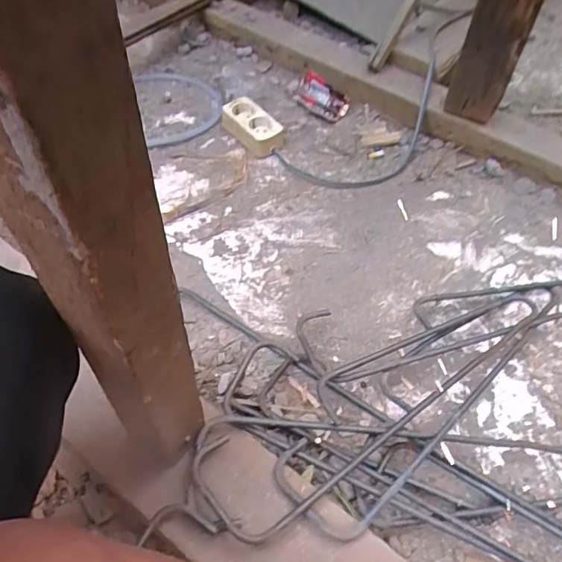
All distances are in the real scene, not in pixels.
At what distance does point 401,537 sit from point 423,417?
0.131 meters

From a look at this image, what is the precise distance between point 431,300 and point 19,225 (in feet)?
1.688

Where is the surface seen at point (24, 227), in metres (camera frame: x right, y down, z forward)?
(-0.123, -0.026, 0.249)

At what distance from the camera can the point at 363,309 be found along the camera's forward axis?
66.5 cm

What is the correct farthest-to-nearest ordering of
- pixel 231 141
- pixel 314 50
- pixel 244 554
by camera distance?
pixel 314 50
pixel 231 141
pixel 244 554

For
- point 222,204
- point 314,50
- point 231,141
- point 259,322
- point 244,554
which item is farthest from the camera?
point 314,50

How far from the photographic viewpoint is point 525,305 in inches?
26.12

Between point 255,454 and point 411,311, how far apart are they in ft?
0.922

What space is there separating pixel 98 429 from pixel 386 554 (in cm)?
29.6

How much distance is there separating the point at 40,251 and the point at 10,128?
9.4 centimetres

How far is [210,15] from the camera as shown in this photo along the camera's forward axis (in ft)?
3.094

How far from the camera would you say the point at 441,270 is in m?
0.704

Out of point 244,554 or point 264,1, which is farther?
point 264,1

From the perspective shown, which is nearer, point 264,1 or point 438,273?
point 438,273

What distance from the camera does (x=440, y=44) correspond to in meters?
0.860

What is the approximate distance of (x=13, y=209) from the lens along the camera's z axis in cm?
23.8

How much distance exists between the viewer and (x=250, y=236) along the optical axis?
735 millimetres

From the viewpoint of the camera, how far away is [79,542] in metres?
0.260

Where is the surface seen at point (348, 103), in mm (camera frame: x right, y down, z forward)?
(113, -298, 871)

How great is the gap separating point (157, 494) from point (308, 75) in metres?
0.712

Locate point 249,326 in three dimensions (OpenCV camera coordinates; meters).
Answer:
(-0.040, 0.058, 0.657)

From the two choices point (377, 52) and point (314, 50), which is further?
point (314, 50)

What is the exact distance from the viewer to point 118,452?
1.627 ft
